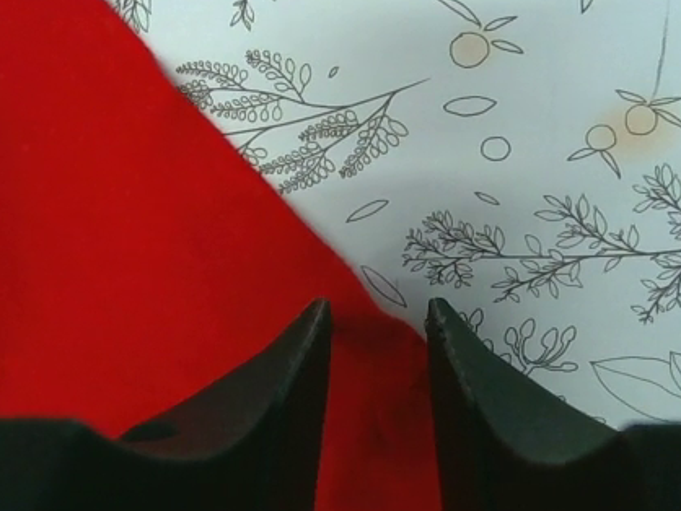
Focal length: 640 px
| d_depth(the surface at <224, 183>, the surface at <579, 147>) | 2.1 cm. |
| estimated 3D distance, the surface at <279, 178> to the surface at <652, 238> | 8.7 cm. |
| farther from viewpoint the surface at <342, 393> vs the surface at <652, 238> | The surface at <342, 393>. |
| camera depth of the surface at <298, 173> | 15.4 cm. |
